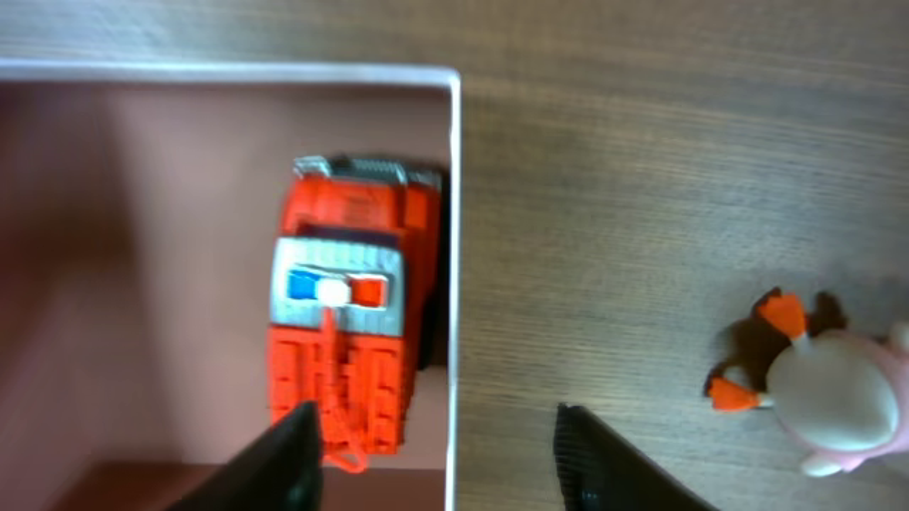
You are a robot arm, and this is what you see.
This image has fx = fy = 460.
Dragging the duck to the left in the image: toward the centre or away from the centre?
=> toward the centre
If the wrist camera were rolled a full turn about its viewing axis before the shot, which side of the red toy fire truck would the duck appear on, left or right?
=> right
Using screen coordinates where y increases downward, is the dy needed to move a cursor from the red toy fire truck to the duck negative or positive?
=> positive
